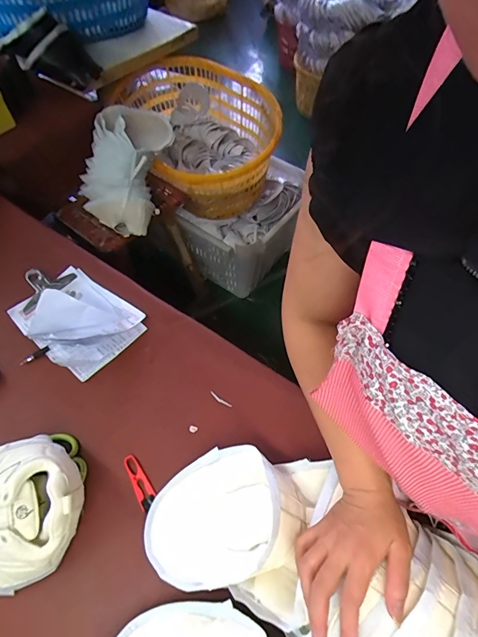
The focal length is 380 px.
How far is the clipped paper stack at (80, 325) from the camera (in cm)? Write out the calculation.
Edges: (24, 273), (130, 345)
Actual size ≈ 23.5 cm
Apparent size = √((130 − 24)² + (345 − 273)²) = 128 px
Distance = focal length × actual size ÷ apparent size = 380 × 23.5 ÷ 128 = 69.8 cm
